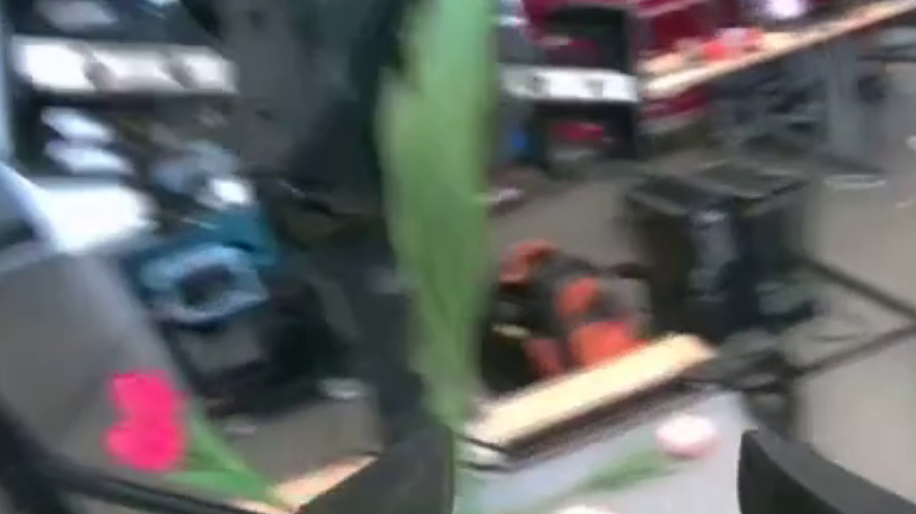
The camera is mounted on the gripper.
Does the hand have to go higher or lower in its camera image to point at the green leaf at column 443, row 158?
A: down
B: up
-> B
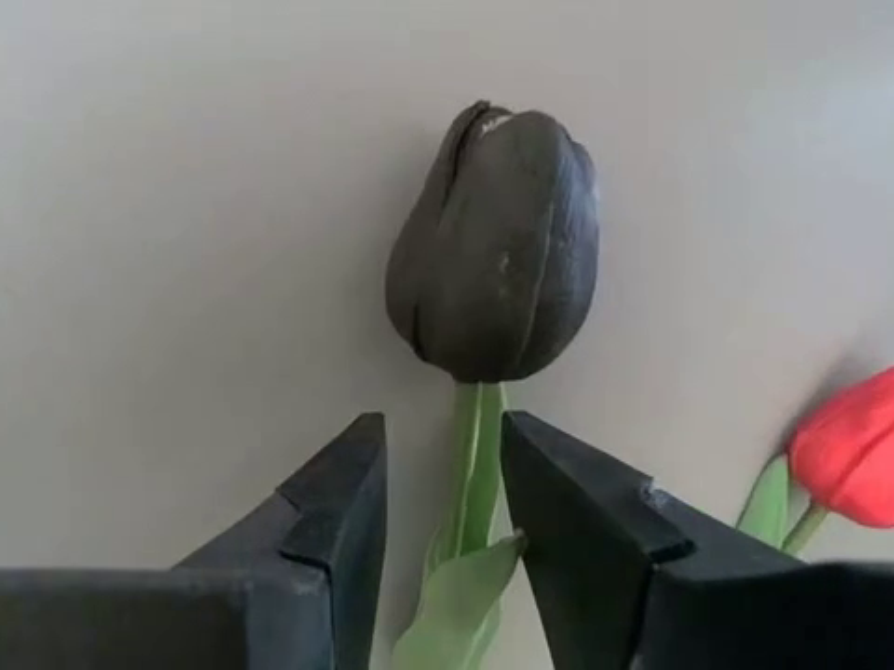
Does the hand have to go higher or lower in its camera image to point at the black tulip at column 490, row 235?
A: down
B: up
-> B
